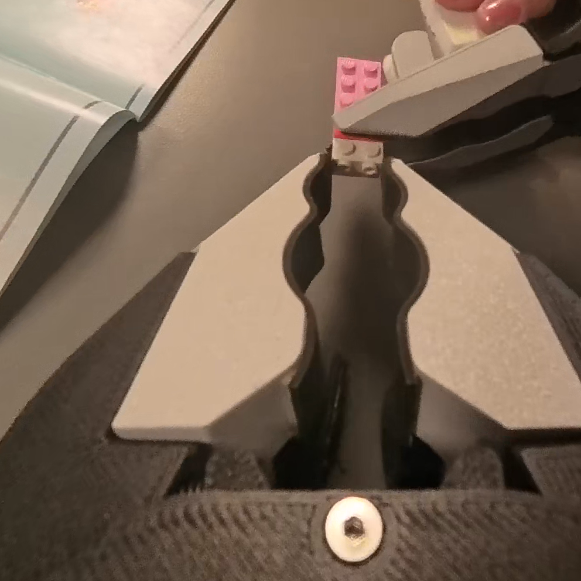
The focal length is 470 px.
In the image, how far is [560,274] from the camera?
0.19m

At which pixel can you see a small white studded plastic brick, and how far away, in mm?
[359,157], 143 mm

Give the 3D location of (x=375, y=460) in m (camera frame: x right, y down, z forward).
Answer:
(0.028, 0.050, 0.155)

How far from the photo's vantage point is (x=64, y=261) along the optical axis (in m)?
0.15

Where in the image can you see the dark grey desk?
[224, 103]

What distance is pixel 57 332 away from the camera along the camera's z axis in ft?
0.49

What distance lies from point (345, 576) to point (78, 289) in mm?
126

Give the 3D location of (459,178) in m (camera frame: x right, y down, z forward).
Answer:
(0.077, -0.051, 0.198)

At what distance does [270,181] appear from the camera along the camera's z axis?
0.585ft

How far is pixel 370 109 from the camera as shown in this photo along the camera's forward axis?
0.432 feet

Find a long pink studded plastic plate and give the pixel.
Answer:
(355,86)

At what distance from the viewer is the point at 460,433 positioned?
0.07m

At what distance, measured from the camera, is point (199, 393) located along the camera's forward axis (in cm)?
7.5

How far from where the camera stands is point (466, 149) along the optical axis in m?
0.16
